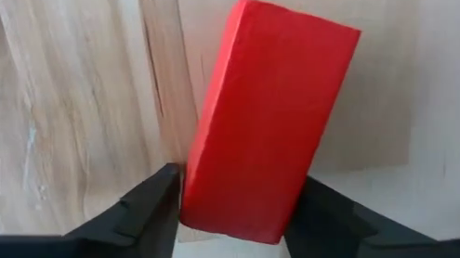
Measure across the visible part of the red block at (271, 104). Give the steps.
Actual size ≈ 5.9 cm
Edge pixels: (233, 236), (298, 12)
Size in the image = √((298 - 233)² + (236 - 12)²) = 233 px
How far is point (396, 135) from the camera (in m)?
0.107
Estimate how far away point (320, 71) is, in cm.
7.0
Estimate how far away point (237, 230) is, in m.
0.082
